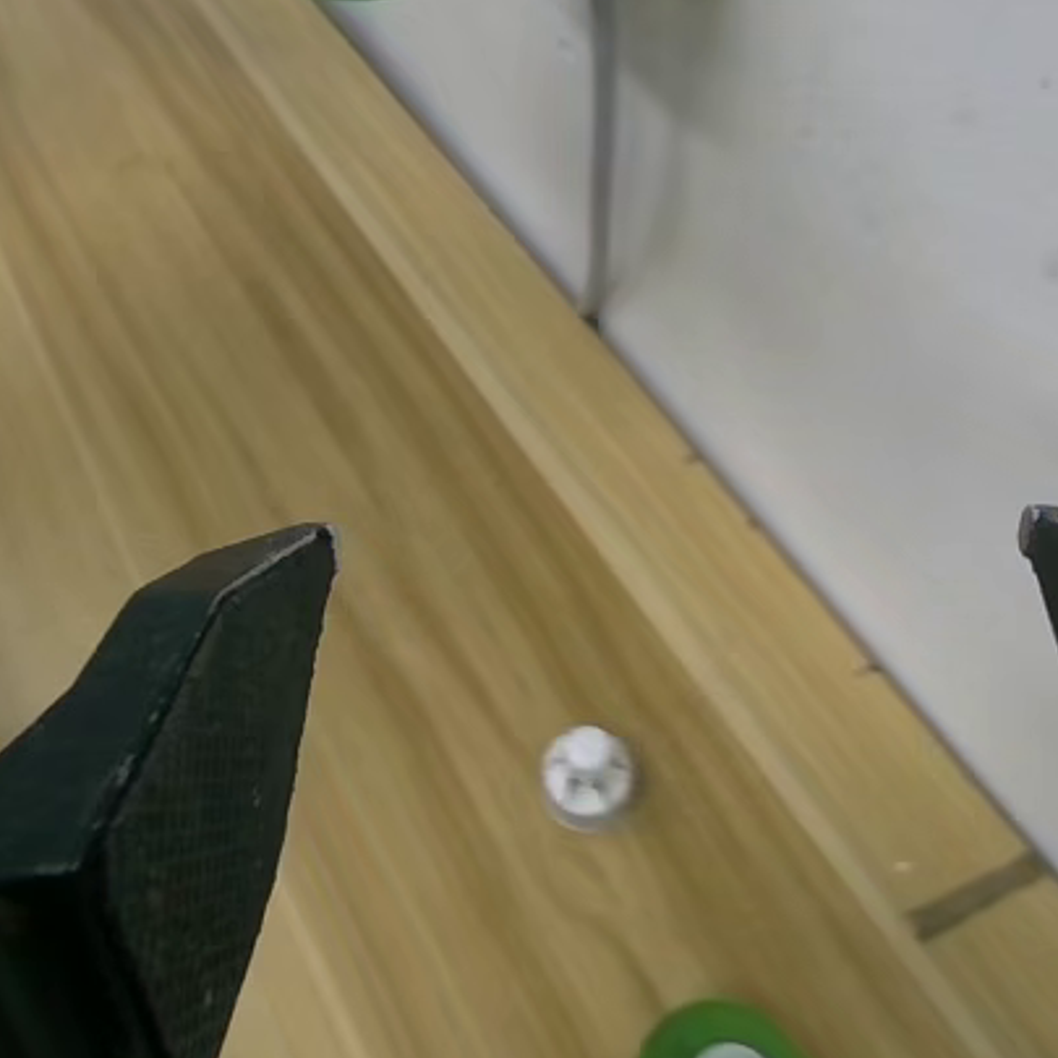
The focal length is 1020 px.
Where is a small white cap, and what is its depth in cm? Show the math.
Location: (589, 777)
Opposite edges: (573, 729), (605, 825)
Span in pixels = sqrt((605 - 573)^2 + (825 - 729)^2) = 101 px
Physical span ≈ 2.8 cm
Distance from the camera = focal length * physical span / span in pixels = 1020 * 2.8 / 101 = 28.3 cm
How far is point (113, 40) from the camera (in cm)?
51.8
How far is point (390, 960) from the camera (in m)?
0.273
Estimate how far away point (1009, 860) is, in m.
0.278
